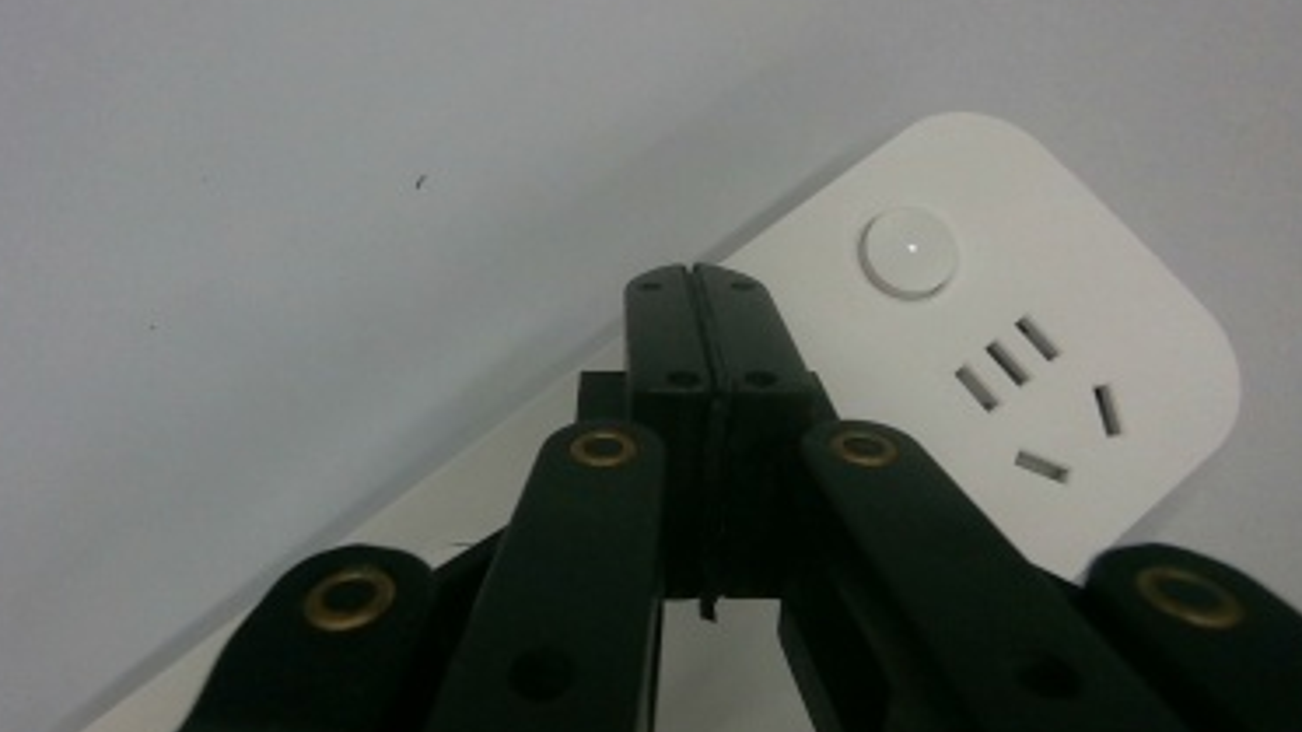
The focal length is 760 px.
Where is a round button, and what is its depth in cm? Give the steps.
Position in the image: (911, 250)
Endpoints: (859, 253), (957, 253)
Size in the image = 957 - 859 = 98 px
Actual size ≈ 1.5 cm
Depth = focal length * actual size / size in the image = 760 * 1.5 / 98 = 11.6 cm
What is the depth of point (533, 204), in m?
0.155
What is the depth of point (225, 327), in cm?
14.8
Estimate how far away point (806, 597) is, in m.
0.076
